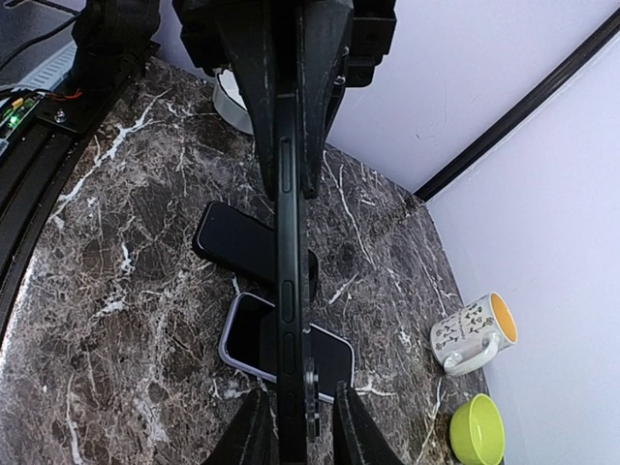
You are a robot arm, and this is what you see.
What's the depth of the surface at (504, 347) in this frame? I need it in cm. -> 38.7 centimetres.
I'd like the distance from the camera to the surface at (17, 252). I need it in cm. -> Approximately 20.4 centimetres.
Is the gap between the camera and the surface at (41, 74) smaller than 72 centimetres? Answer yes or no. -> Yes
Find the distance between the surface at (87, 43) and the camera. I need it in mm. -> Close to 266 millimetres.
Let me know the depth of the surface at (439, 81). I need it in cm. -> It's roughly 61.4 centimetres from the lens.
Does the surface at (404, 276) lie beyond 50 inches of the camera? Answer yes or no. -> No
